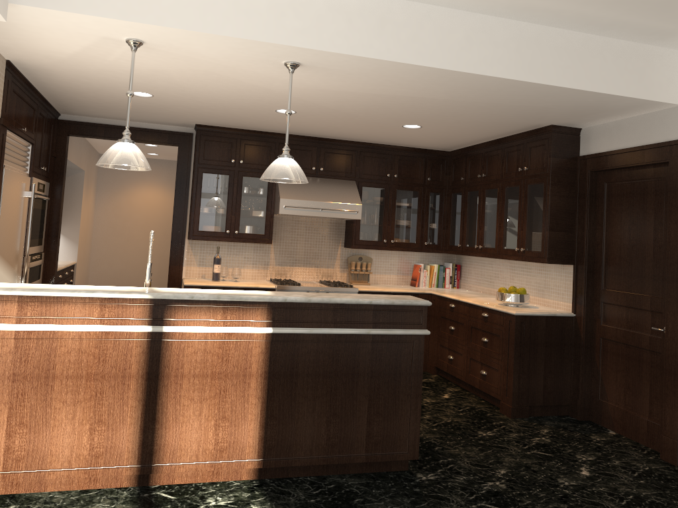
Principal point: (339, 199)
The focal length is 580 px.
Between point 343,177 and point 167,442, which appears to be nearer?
point 167,442

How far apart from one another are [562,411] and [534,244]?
4.90ft

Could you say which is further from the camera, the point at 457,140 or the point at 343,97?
the point at 457,140

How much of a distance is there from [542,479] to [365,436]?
1184 millimetres

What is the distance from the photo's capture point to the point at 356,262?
275 inches

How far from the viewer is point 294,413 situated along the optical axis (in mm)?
3490

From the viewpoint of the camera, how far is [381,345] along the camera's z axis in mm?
3664

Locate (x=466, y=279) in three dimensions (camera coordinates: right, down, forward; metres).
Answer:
(1.56, 0.99, 7.17)

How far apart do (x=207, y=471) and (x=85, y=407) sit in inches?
31.3

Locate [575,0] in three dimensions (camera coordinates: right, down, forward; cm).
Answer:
(145, -121, 357)

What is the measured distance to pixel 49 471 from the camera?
310 cm

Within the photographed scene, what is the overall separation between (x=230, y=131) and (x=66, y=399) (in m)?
3.78

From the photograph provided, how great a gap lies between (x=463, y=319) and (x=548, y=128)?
2.07 m

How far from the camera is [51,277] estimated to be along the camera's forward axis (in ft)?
20.1

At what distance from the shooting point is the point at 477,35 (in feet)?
12.7

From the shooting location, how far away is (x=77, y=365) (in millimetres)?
3165

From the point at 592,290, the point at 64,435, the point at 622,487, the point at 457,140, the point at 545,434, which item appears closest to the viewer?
the point at 64,435

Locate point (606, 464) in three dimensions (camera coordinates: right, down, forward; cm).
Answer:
(186, 185, 408)

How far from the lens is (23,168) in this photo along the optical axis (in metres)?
5.01

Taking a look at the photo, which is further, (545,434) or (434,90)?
(545,434)

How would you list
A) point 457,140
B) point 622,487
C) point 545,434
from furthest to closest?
point 457,140 → point 545,434 → point 622,487

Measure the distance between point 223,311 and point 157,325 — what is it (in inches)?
14.5

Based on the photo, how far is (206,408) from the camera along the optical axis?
132 inches
